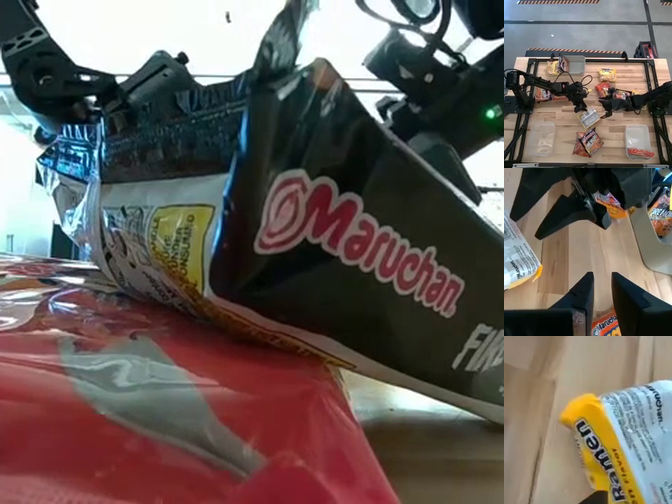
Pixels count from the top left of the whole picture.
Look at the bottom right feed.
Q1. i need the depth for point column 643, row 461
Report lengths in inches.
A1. 4.7

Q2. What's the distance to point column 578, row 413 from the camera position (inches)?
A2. 4.8

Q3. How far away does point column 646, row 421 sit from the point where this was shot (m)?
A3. 0.125

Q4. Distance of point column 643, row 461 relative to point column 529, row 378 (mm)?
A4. 65

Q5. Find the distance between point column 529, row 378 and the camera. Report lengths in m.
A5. 0.146

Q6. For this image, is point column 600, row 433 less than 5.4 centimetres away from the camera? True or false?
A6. false

